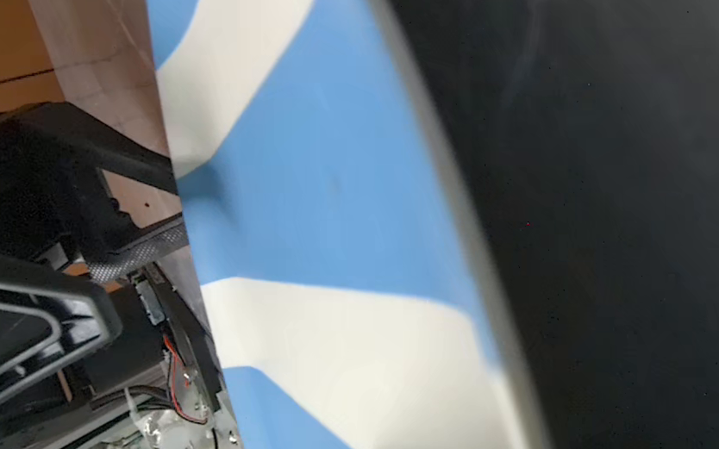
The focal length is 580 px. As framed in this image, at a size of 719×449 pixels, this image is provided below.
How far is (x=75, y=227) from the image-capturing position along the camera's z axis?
241mm

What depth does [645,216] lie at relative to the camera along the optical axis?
60 millimetres

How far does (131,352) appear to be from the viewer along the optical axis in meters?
0.472

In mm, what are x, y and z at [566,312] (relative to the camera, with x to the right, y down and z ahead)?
(29, 11, 78)

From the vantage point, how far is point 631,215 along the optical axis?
6.2cm

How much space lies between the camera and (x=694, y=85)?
0.048 metres

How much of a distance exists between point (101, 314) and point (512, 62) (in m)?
0.138

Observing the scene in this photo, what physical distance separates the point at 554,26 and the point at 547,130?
12 millimetres

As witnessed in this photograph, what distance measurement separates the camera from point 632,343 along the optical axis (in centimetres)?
6.9

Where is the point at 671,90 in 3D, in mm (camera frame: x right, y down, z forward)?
(30, -12, 51)

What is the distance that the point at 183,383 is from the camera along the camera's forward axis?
453 mm

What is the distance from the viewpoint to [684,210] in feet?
0.180

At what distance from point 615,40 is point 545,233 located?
29 millimetres

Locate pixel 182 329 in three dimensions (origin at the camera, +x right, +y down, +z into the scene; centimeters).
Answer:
(-11.3, 6.3, 42.5)

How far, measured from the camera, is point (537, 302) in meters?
0.083
